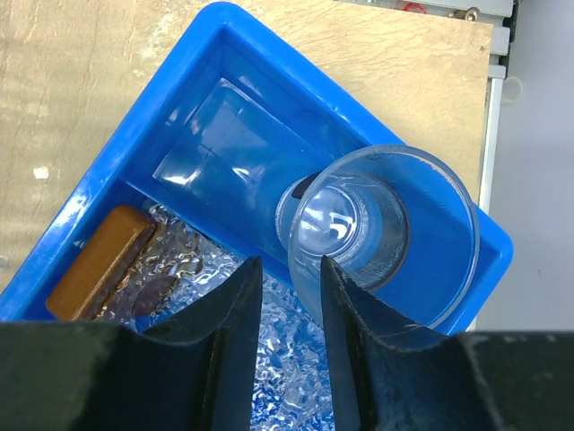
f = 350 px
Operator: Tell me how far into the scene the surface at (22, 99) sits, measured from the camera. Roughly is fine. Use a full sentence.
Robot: Looking through the camera, the surface at (22, 99) is about 21 centimetres away.
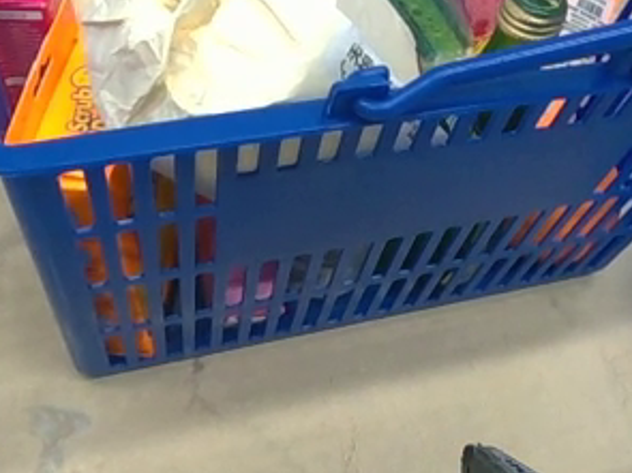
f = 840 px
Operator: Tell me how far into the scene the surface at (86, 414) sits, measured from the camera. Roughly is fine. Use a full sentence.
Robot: Looking through the camera, the surface at (86, 414) is about 42 centimetres away.
